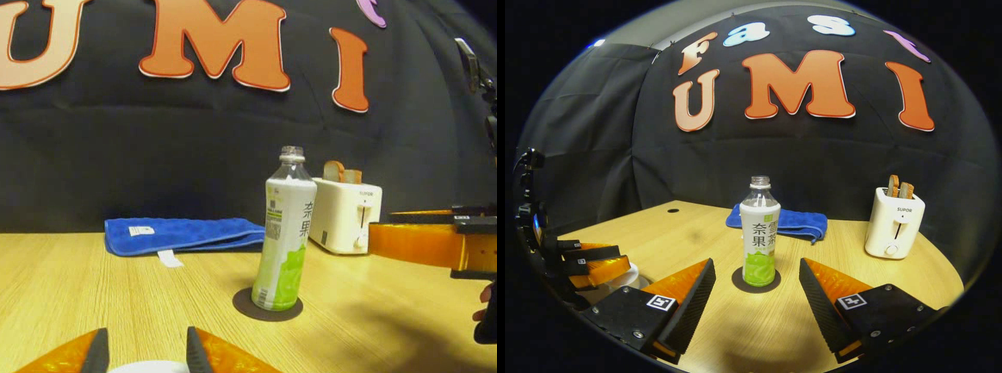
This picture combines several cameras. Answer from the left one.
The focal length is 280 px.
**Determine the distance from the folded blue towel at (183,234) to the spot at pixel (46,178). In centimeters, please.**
34.5

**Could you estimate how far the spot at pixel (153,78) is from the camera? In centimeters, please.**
55.1

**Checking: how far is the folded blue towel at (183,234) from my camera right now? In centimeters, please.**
56.2

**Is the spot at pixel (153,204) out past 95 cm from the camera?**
No.

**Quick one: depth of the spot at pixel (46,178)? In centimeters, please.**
49.3

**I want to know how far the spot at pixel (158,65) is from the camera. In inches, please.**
21.5

